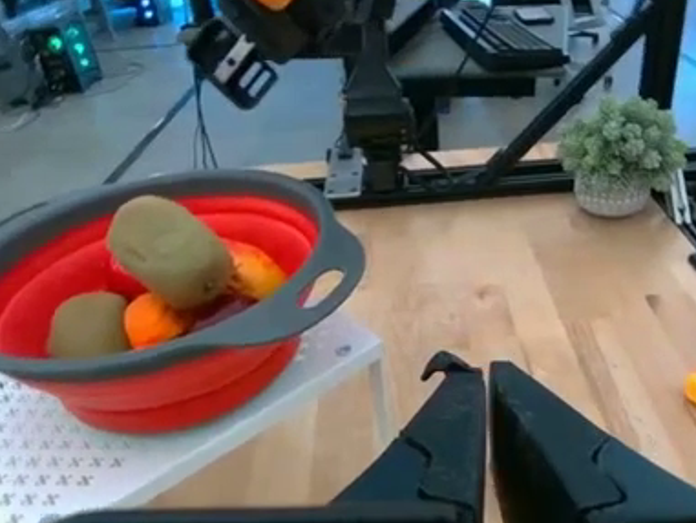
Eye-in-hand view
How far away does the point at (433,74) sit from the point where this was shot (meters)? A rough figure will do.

1.11 m from the camera.

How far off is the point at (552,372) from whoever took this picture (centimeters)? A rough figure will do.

Roughly 51 cm.

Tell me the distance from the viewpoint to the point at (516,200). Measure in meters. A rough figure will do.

That's 0.79 m.

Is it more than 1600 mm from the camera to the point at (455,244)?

Nope.

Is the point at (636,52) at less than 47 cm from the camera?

Nope.

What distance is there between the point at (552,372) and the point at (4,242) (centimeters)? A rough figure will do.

About 42 cm, straight-line.

